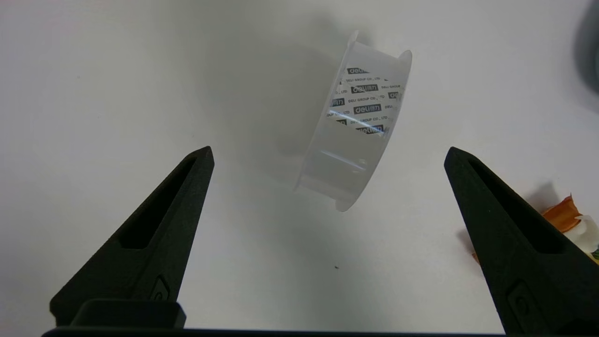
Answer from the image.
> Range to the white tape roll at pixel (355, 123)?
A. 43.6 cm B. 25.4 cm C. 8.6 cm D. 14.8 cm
D. 14.8 cm
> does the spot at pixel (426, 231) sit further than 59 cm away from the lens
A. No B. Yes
A. No
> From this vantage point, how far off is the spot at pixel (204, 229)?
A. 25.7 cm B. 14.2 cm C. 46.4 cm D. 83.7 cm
A. 25.7 cm
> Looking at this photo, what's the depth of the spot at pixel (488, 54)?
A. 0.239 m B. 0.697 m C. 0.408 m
A. 0.239 m
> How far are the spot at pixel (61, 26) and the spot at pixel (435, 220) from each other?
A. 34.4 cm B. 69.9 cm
A. 34.4 cm
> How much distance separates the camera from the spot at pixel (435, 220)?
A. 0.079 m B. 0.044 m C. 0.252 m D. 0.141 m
C. 0.252 m
